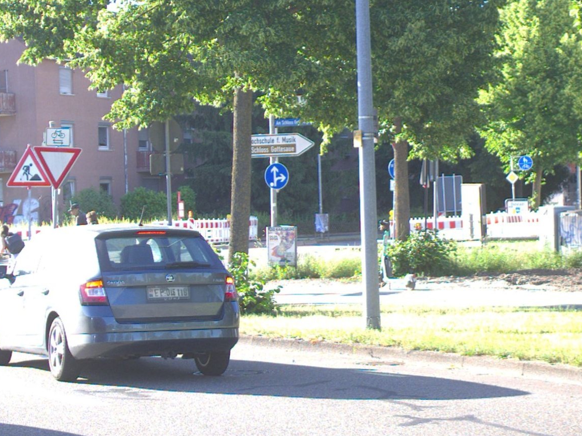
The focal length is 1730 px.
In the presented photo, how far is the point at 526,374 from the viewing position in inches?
624

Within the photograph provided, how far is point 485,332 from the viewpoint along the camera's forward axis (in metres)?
18.4

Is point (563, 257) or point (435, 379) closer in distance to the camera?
point (435, 379)

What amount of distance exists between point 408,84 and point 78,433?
12242mm

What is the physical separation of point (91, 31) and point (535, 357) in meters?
12.5

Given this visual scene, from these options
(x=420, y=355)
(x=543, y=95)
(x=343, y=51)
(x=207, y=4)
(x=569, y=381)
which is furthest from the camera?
(x=543, y=95)

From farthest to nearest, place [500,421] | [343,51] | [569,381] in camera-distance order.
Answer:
[343,51], [569,381], [500,421]

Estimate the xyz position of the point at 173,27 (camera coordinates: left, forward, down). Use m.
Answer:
(1.69, 24.93, -2.73)

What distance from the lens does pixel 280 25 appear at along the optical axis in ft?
70.3

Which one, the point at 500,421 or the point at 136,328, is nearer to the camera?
the point at 500,421

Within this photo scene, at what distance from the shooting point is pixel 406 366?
54.9 feet

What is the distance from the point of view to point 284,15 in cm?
2214

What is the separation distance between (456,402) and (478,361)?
3616 millimetres

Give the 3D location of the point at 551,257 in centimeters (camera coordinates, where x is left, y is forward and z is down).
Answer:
(-543, 3621, 83)

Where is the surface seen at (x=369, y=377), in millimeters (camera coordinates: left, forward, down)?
(-710, 15584, 1425)

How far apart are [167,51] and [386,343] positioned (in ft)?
37.2

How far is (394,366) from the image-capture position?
1678cm

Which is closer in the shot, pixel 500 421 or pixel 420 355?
pixel 500 421

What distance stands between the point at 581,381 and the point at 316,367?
2841 mm

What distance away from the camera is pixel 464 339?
17.7 metres

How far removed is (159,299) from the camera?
15172 mm

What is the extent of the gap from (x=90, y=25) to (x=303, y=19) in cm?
525

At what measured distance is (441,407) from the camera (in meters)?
13.0
